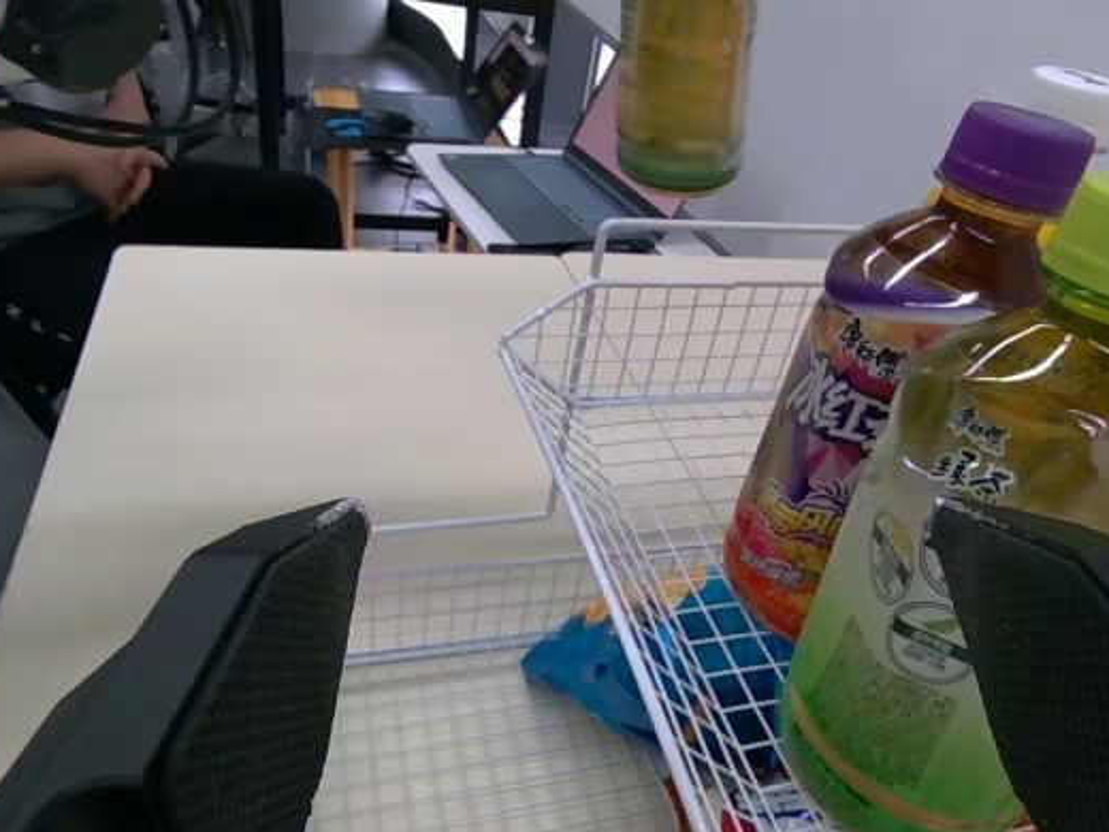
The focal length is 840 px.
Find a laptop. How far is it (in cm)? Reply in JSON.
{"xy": [551, 199], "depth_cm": 131.8}
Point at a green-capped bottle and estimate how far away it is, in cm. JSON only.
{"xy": [687, 11], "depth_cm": 26.0}
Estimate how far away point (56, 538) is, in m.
0.45
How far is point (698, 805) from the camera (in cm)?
17.2
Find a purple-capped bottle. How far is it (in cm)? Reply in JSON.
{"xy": [950, 263], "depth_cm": 21.8}
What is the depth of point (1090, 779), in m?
0.07
